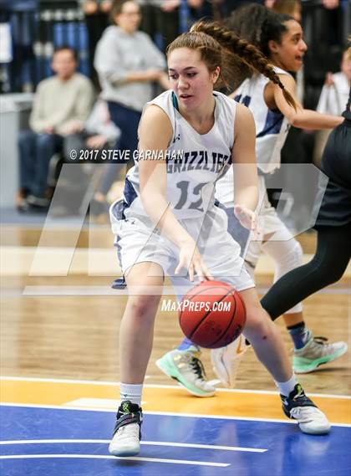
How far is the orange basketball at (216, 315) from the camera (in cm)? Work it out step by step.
Opposite edges: (212, 280), (212, 349)
Physical size ~ 23.9 cm
Size in the image = 349 - 280 = 69 px
Focal length ~ 1870 px
Distance from the camera = focal length * physical size / size in the image = 1870 * 23.9 / 69 = 647.7 cm
